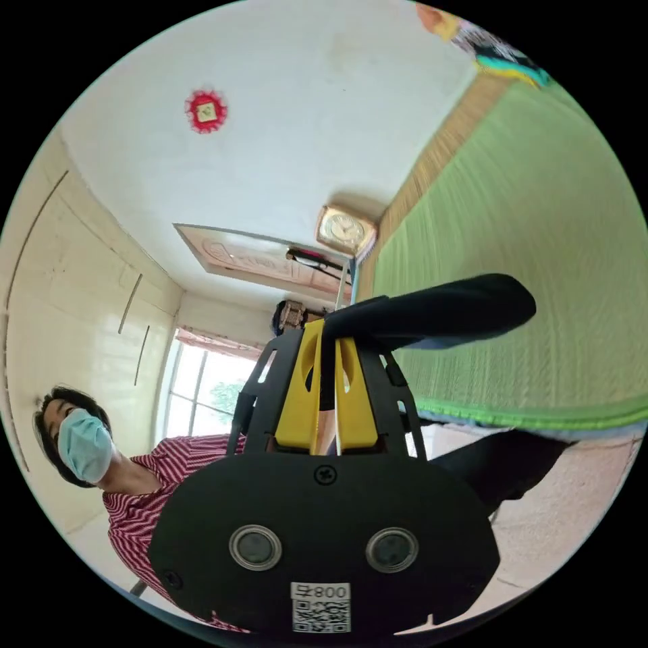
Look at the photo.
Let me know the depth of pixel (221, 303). 4021 mm.
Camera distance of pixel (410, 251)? 845 mm.
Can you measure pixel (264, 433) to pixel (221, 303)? 4703 mm.
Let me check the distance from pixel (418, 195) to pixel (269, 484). 1183 mm.
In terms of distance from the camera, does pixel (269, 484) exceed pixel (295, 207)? No.
